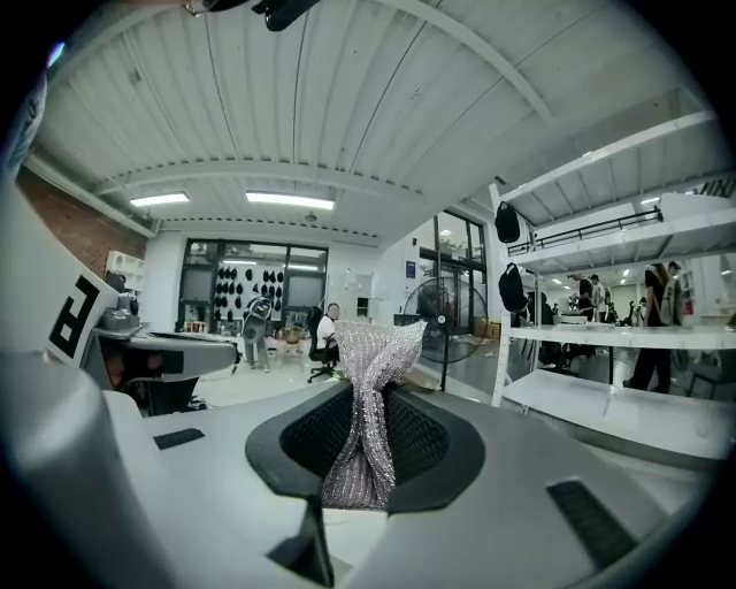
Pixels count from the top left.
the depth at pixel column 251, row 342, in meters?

2.30 m

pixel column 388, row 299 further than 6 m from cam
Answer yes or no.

no

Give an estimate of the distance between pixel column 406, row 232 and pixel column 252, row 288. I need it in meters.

3.34 m

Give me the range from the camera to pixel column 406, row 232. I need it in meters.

3.10 m

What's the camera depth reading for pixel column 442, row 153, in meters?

1.51 m

